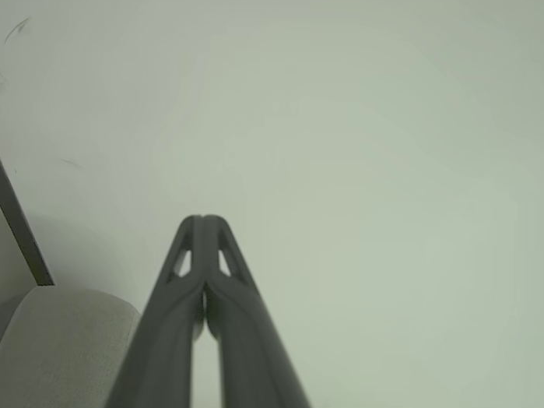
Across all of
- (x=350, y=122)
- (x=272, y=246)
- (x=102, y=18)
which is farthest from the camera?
(x=272, y=246)

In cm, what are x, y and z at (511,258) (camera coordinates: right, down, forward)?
(41.9, 9.6, 72.7)

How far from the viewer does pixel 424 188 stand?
0.643m

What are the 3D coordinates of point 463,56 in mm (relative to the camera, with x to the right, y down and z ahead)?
(254, -198, 541)

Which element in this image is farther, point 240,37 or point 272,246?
point 272,246

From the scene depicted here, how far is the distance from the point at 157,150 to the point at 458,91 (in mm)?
447

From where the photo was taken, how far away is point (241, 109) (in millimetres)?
558

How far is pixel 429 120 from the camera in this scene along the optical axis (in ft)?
1.915

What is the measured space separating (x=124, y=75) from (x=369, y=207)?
1.449ft

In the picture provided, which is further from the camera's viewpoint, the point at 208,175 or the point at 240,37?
the point at 208,175

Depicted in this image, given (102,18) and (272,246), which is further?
(272,246)

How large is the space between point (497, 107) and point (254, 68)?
1.148 ft

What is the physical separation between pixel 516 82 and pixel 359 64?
8.60 inches

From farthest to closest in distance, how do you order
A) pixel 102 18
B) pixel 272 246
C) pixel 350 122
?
pixel 272 246 > pixel 350 122 > pixel 102 18

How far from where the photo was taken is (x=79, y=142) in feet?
1.883

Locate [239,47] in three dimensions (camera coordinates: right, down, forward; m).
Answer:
(-0.045, -0.215, 0.514)

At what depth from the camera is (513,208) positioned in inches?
26.34

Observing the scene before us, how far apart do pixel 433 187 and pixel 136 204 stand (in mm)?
491

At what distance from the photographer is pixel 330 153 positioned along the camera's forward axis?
601mm

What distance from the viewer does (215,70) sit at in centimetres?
52.9

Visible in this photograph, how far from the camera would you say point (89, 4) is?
0.471 m

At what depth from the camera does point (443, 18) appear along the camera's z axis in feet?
1.689

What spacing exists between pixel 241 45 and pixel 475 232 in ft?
1.637
